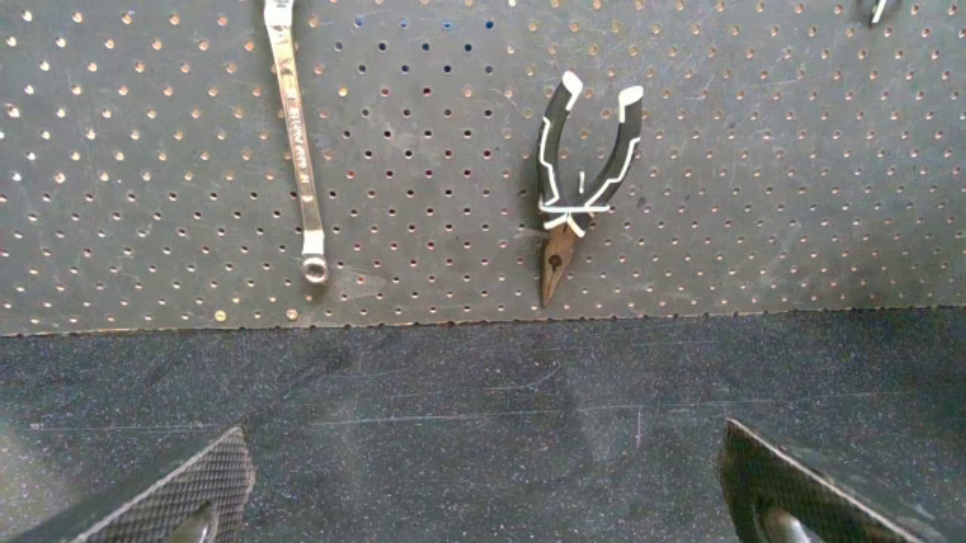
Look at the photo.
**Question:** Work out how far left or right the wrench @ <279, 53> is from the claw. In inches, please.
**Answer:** 4.8 in to the left

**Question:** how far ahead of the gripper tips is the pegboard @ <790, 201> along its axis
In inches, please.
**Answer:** 11.2 in

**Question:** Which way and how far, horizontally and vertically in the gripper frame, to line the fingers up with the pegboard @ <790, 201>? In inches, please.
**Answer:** 8.4 in to the right, 1.5 in down

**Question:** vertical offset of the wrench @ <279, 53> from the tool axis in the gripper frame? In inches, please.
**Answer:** 2.5 in up

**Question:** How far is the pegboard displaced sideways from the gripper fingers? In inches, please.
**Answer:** 8.4 in to the right

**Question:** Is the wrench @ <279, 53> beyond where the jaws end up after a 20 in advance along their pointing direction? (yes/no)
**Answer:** No

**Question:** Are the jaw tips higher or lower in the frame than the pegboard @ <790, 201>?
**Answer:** Lower

